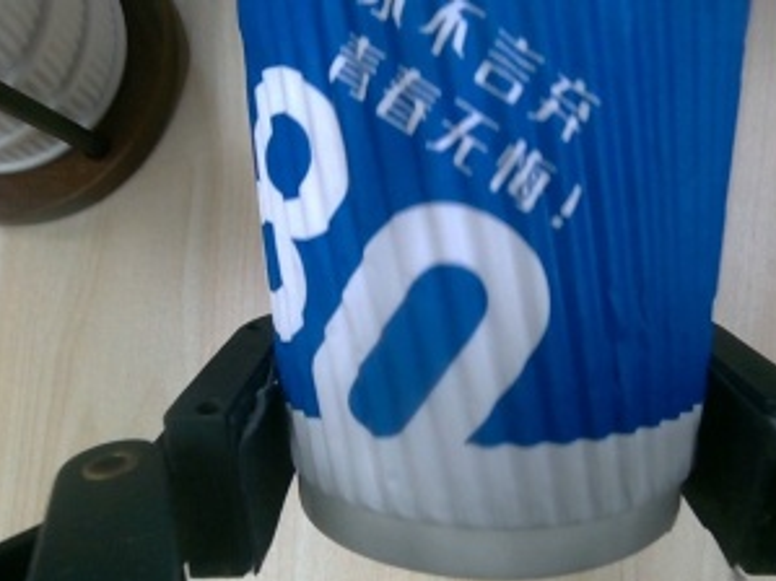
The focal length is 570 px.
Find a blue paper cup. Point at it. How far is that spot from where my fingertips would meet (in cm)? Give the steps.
Where the fingertips would meet: pixel (469, 348), depth ≈ 11.4 cm
Blue paper cup: pixel (494, 136), depth ≈ 5.1 cm
Ahead = object depth - fingertip depth = 5.1 - 11.4 = -6.3 cm
Right of the fingertips ≈ -0.3 cm
Down from the fingertips ≈ -2.3 cm
Straight-line distance = √(ahead² + right² + down²) = √((-6.3)² + (-0.3)² + (-2.3)²) = 6.7 cm
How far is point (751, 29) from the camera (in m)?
0.182
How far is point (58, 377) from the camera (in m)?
0.179
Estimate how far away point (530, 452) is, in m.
0.061
